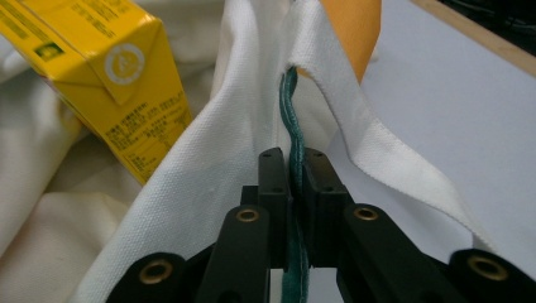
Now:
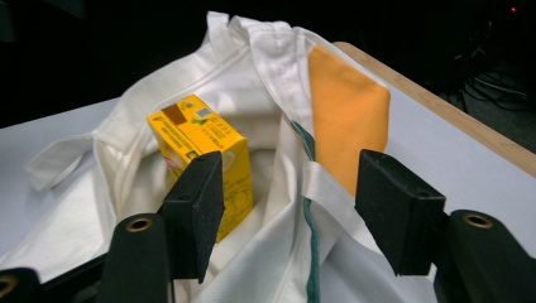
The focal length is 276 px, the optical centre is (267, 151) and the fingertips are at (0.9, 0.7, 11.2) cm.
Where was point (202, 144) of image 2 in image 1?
[73, 33]
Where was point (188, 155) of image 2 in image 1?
[41, 52]
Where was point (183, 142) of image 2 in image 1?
[33, 28]
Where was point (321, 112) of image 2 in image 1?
out of view
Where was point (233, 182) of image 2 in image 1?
[155, 106]
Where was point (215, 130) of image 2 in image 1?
[99, 6]
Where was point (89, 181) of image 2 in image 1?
out of view
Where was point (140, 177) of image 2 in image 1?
[12, 112]
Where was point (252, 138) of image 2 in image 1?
[192, 48]
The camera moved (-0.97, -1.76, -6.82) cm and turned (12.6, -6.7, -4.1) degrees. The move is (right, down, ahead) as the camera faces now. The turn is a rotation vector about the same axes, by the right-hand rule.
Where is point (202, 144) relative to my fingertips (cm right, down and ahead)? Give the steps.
In image 1: (73, 33)
Lens distortion: small
With the camera's turn undone = (73, 33) rotated by (-12.6, 6.7, 4.1) degrees = (134, 94)
Parallax in x = 134 − 202 = -68 px
Pixels from centre = 134 − 267 = -133 px
Depth = (focal length × move right − pixels from centre × move ahead) ÷ parallax = (276 × (-0.97) − (-133) × (-6.82)) ÷ (-68) = (-267.72 − 907.06) ÷ (-68) = -1174.78 ÷ (-68) = 17.3 cm
Right of the camera = (x − centre x) × depth ÷ focal length = (202 − 267) × 17.3 ÷ 276 = -4.1 cm
Down from the camera = (y − centre y) × depth ÷ focal length = (144 − 151) × 17.3 ÷ 276 = -0.4 cm
From the fingertips = (right, down, depth) − fingertips = (-4.1, -0.4, 17.3) − (0.9, 0.7, 11.2) = (-5.0, -1.1, 6.1) cm
Would closing now pinch that exact spot? no
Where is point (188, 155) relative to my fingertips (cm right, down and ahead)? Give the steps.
In image 1: (41, 52)
Lens distortion: small
With the camera's turn undone = (41, 52) rotated by (-12.6, 6.7, 4.1) degrees = (105, 109)
Parallax in x = 105 − 188 = -83 px
Pixels from centre = 105 − 267 = -162 px
Depth = (focal length × move right − pixels from centre × move ahead) ÷ parallax = (276 × (-0.97) − (-162) × (-6.82)) ÷ (-83) = (-267.72 − 1104.84) ÷ (-83) = -1372.56 ÷ (-83) = 16.5 cm
Right of the camera = (x − centre x) × depth ÷ focal length = (188 − 267) × 16.5 ÷ 276 = -4.7 cm
Down from the camera = (y − centre y) × depth ÷ focal length = (155 − 151) × 16.5 ÷ 276 = 0.2 cm
From the fingertips = (right, down, depth) − fingertips = (-4.7, 0.2, 16.5) − (0.9, 0.7, 11.2) = (-5.6, -0.5, 5.3) cm
Would closing now pinch that exact spot? no
